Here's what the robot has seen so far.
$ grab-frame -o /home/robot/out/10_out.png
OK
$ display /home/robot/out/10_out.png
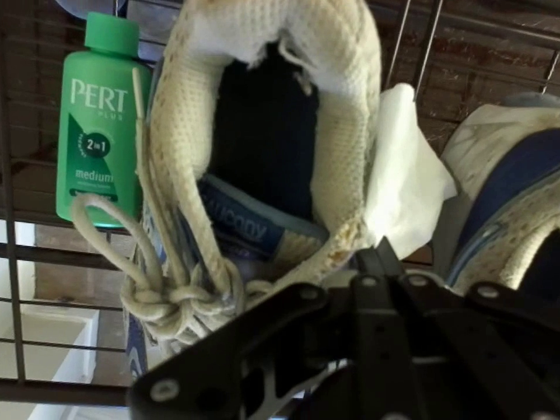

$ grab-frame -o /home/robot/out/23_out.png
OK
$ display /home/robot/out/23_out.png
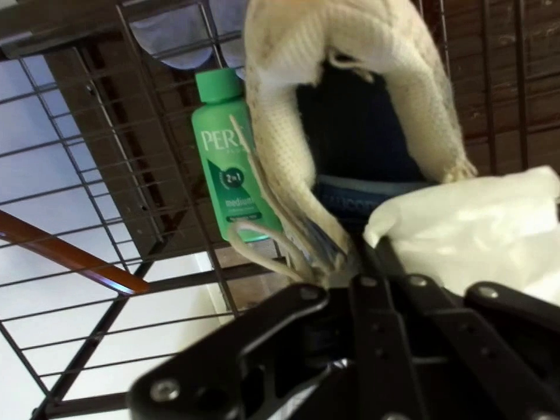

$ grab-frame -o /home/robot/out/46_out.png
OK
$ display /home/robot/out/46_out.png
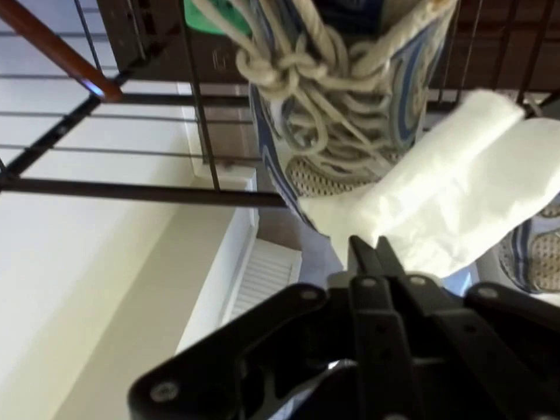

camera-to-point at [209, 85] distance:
641 mm
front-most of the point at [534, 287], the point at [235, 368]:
the point at [235, 368]
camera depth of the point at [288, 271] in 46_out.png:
1775 mm
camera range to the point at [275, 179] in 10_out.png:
162 mm
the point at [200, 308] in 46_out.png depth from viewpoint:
1190 mm
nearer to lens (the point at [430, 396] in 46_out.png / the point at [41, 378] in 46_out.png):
the point at [430, 396] in 46_out.png
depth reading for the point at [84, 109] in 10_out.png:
194 mm
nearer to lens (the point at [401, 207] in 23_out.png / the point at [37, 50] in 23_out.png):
the point at [401, 207] in 23_out.png
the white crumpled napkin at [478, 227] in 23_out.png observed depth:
149 mm
